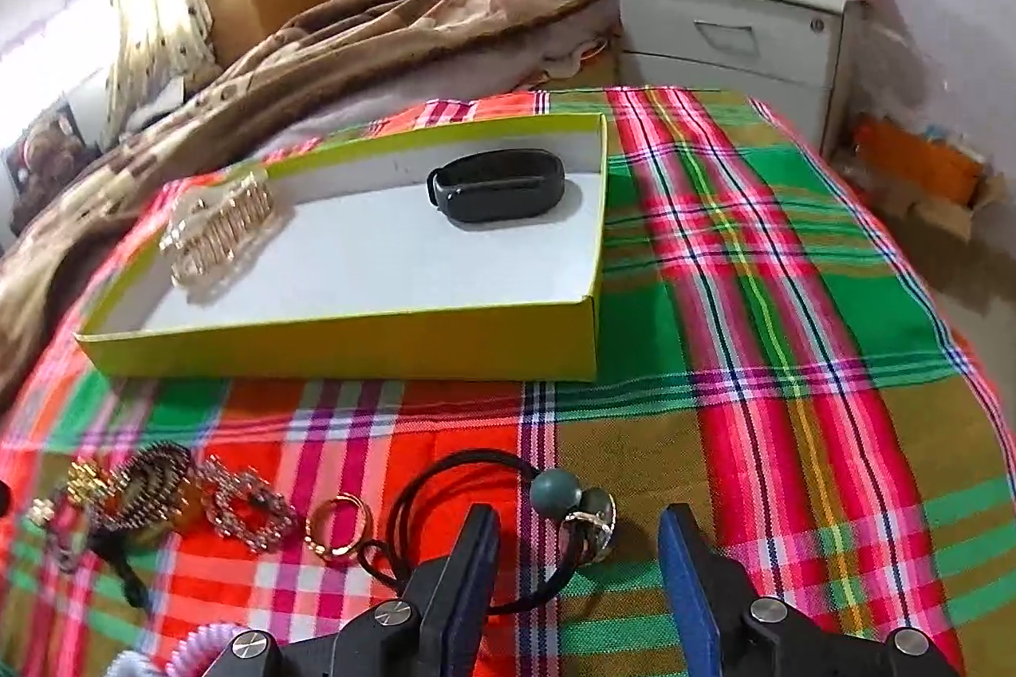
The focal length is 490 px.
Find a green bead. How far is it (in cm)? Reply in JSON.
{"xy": [554, 492], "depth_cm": 12.2}
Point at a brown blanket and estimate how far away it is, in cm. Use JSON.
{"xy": [270, 88], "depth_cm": 46.2}
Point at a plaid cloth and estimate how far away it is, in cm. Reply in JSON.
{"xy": [785, 383], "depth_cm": 15.0}
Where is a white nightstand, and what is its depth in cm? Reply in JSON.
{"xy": [771, 41], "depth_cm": 57.7}
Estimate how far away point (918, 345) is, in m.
0.15
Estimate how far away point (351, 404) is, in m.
0.16
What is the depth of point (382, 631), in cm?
7.1
